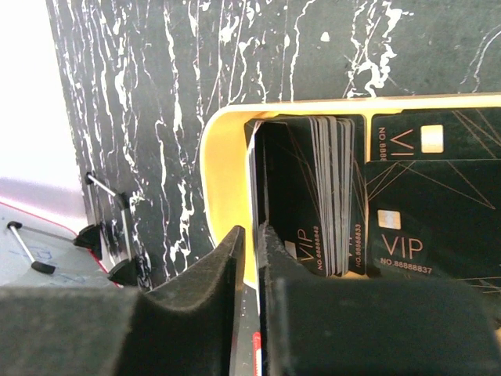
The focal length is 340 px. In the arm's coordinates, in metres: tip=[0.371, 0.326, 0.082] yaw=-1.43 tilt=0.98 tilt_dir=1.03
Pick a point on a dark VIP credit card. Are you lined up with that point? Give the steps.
Dark VIP credit card: at (488, 223)
Going straight down, the gripper lands at: (303, 211)
Offset right in the image ≈ 0.076 m
Offset up in the image ≈ 0.014 m, after correcting for the viewing angle (in raw pixels, the point is below the landing spot)
Image right, in the arm's axes = (cos(yaw), sin(yaw)) = (cos(-1.43), sin(-1.43)) = (0.140, -0.990)
Image up, in the arm's axes = (-sin(yaw), cos(yaw)) = (0.990, 0.140)
Move = offset right × image right + offset up × image up = 0.076 × (0.140, -0.990) + 0.014 × (0.990, 0.140) = (0.025, -0.073) m
New position = tip + move = (0.371, 0.326) + (0.025, -0.073) = (0.396, 0.253) m
Length of the move = √(0.025² + (-0.073)²) = 0.077 m
Lined up (within 0.02 m)? 0.077 ≥ 0.02, so no
